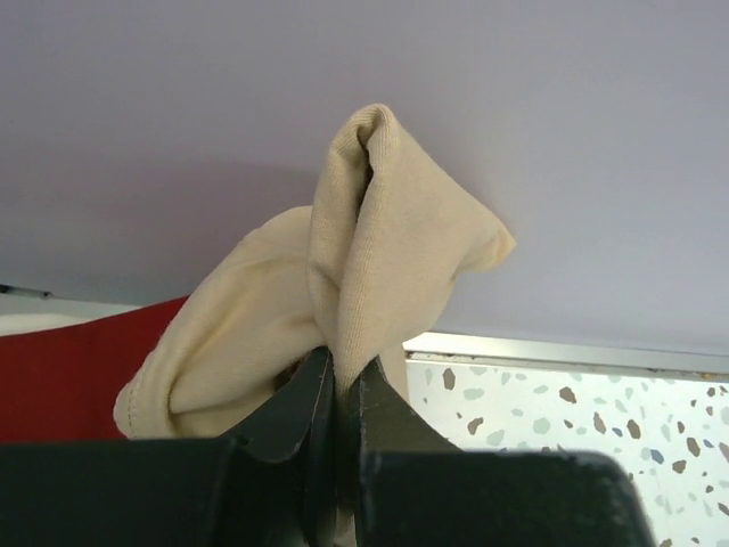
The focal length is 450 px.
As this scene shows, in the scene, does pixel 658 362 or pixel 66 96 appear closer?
pixel 66 96

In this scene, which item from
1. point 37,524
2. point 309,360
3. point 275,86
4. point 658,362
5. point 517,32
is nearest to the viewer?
point 37,524

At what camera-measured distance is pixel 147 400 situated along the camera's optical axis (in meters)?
0.133

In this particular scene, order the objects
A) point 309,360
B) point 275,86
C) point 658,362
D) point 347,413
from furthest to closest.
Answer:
1. point 658,362
2. point 275,86
3. point 309,360
4. point 347,413

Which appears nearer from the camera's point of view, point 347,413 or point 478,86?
point 347,413

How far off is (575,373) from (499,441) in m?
0.118

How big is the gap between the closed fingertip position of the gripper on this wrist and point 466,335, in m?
0.313

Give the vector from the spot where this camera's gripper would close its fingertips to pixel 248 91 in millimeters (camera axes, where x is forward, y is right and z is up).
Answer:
(18, -38, 94)

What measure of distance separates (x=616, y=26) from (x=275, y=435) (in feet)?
0.515

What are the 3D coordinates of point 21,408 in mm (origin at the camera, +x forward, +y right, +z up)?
(266, -212, -79)

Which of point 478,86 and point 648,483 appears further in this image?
point 648,483

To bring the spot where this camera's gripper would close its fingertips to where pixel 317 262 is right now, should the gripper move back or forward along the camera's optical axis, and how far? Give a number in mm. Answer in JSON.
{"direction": "back", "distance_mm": 30}

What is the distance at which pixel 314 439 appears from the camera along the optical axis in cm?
7.5

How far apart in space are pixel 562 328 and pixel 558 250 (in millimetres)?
171

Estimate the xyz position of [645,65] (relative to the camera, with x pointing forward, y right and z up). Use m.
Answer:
(0.153, 0.096, 0.074)

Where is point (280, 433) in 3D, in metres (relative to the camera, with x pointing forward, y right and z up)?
(0.075, -0.015, -0.027)

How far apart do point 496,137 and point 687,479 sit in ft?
1.462

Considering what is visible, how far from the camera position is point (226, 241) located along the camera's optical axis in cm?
27.2

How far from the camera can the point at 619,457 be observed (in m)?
0.429

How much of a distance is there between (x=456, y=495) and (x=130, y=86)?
7.36 inches

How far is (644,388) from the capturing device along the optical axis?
0.469 m

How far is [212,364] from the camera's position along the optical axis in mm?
134

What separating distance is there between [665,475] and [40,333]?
0.550 m

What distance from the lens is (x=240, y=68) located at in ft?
0.515

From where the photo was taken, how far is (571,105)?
0.558 ft

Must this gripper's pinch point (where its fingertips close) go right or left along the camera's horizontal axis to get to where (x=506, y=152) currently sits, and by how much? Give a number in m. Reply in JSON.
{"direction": "right", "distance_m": 0.067}

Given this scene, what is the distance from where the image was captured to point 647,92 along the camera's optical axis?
16.4 centimetres
